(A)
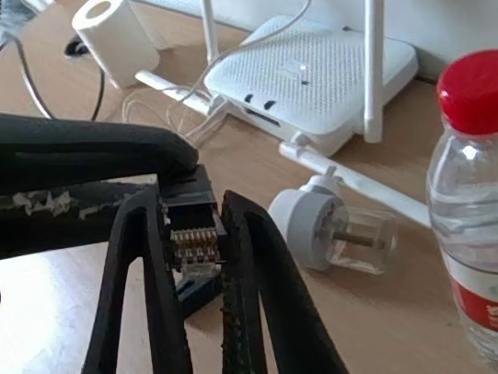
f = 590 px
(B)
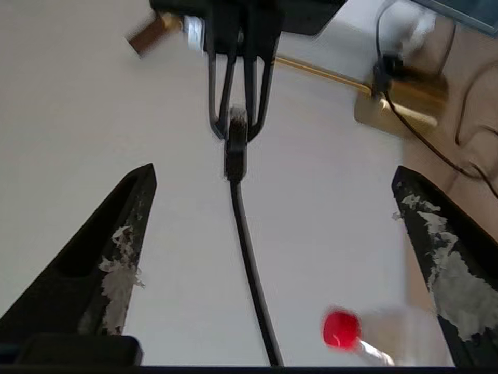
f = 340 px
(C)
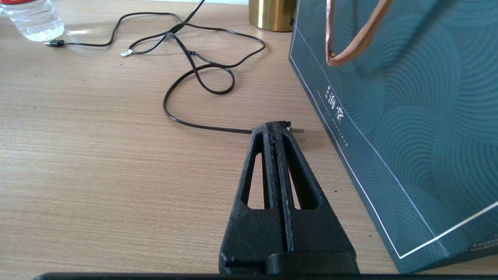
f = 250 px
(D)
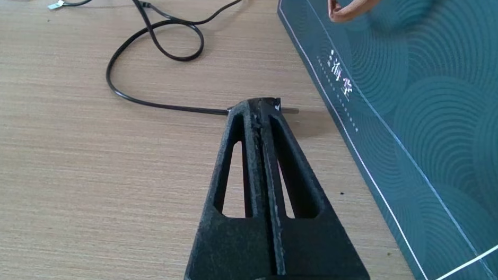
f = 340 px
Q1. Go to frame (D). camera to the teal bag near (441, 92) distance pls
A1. 17.6 centimeters, roughly.

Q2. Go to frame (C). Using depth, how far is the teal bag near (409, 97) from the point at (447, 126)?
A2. Roughly 3.2 centimeters.

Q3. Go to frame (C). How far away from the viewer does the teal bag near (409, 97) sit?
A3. Roughly 16.8 centimeters from the viewpoint.

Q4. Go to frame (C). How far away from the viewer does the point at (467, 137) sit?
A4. It's about 13.4 centimeters away.

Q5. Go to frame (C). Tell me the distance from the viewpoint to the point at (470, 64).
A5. 12.6 centimeters.

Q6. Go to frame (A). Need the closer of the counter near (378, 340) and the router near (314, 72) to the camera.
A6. That's the counter.

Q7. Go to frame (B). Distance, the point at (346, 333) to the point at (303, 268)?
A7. That's roughly 22.7 centimeters.

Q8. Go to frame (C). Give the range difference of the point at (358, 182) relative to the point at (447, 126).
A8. Estimated 10.1 centimeters.

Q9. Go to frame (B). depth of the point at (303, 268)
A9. Looks like 49.9 centimeters.

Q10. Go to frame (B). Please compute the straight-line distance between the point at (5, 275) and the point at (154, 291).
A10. Straight line: 18.0 centimeters.

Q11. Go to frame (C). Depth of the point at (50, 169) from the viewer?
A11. Roughly 26.3 centimeters.

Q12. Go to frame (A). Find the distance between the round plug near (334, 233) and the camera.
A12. Around 46.3 centimeters.

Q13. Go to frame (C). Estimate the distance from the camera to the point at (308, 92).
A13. 32.5 centimeters, roughly.

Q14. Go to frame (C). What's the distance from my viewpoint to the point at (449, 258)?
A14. I'd say 15.8 centimeters.

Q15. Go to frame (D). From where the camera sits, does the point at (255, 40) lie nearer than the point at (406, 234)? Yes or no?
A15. No.

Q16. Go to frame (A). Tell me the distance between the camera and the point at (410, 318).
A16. Maybe 40.9 centimeters.

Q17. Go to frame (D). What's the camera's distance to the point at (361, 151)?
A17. 26.0 centimeters, roughly.

